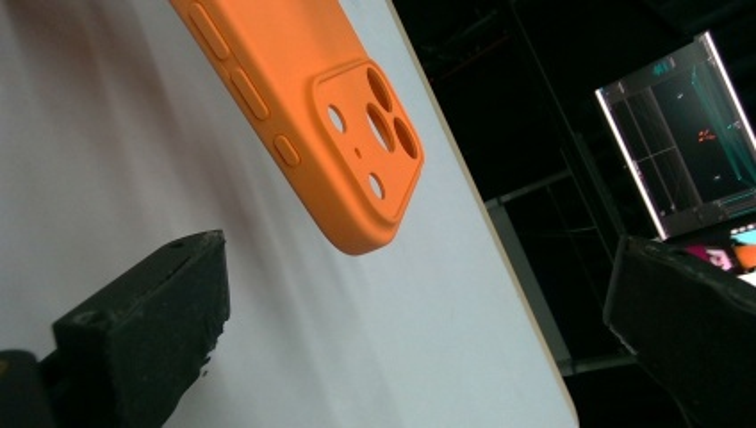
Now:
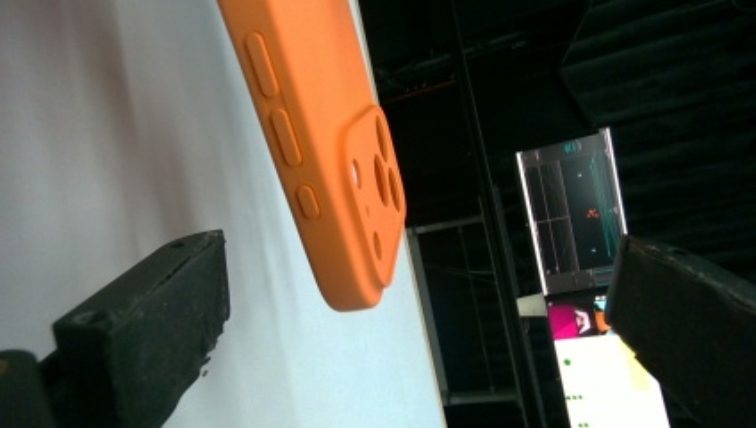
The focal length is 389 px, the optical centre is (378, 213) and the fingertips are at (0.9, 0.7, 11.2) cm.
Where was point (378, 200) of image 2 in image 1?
[379, 145]
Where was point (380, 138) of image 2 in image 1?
[377, 88]
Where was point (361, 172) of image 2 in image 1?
[344, 117]
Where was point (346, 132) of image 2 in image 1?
[316, 80]
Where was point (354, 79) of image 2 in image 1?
[331, 34]
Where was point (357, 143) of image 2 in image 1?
[336, 91]
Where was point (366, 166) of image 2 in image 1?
[353, 113]
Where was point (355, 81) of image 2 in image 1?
[334, 36]
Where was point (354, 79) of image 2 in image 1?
[331, 34]
